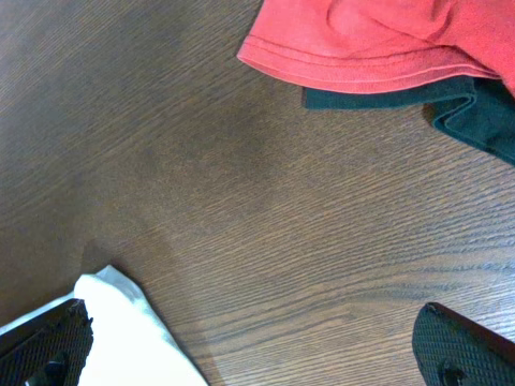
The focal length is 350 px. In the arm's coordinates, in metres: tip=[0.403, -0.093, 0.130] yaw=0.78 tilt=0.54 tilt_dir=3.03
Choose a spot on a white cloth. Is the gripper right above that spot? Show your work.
White cloth: at (137, 357)
Spot straight below the gripper: (328, 243)
Offset right in the image ≈ -0.155 m
Offset up in the image ≈ -0.104 m
Image right, in the arm's axes = (cos(yaw), sin(yaw)) = (cos(0.78), sin(0.78)) = (0.711, 0.703)
Image up, in the arm's axes = (-sin(yaw), cos(yaw)) = (-0.703, 0.711)
Move = offset right * image right + offset up * image up = -0.155 * (0.711, 0.703) + (-0.104) * (-0.703, 0.711) = (-0.037, -0.183) m
New position = tip + move = (0.403, -0.093) + (-0.037, -0.183) = (0.366, -0.276) m
Distance to move = sqrt((-0.037)^2 + (-0.183)^2) = 0.187 m
Lined up (within 0.02 m)? 0.187 >= 0.02, so no
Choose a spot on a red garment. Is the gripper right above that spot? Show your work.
Red garment: at (347, 46)
Spot straight below the gripper: (328, 243)
Offset right in the image ≈ 0.012 m
Offset up in the image ≈ 0.120 m
Image right, in the arm's axes = (cos(yaw), sin(yaw)) = (cos(0.78), sin(0.78)) = (0.711, 0.703)
Image up, in the arm's axes = (-sin(yaw), cos(yaw)) = (-0.703, 0.711)
Move = offset right * image right + offset up * image up = 0.012 * (0.711, 0.703) + 0.120 * (-0.703, 0.711) = (-0.076, 0.094) m
New position = tip + move = (0.403, -0.093) + (-0.076, 0.094) = (0.327, 0.001) m
Distance to move = sqrt((-0.076)^2 + 0.094^2) = 0.121 m
Lined up (within 0.02 m)? 0.121 >= 0.02, so no
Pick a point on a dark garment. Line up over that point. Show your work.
Dark garment: at (481, 117)
Spot straight below the gripper: (328, 243)
Offset right in the image ≈ 0.082 m
Offset up in the image ≈ 0.074 m
Image right, in the arm's axes = (cos(yaw), sin(yaw)) = (cos(0.78), sin(0.78)) = (0.711, 0.703)
Image up, in the arm's axes = (-sin(yaw), cos(yaw)) = (-0.703, 0.711)
Move = offset right * image right + offset up * image up = 0.082 * (0.711, 0.703) + 0.074 * (-0.703, 0.711) = (0.006, 0.110) m
New position = tip + move = (0.403, -0.093) + (0.006, 0.110) = (0.409, 0.017) m
Distance to move = sqrt(0.006^2 + 0.110^2) = 0.110 m
Lined up already (within 0.02 m)? 0.110 >= 0.02, so no
